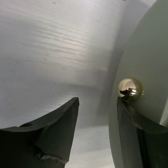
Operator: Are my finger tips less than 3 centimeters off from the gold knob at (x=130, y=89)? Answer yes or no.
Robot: No
